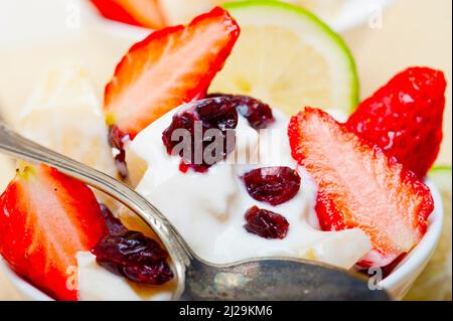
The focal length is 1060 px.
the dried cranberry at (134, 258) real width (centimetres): 0.9
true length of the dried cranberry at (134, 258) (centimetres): 1.5
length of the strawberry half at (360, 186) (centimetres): 3.6
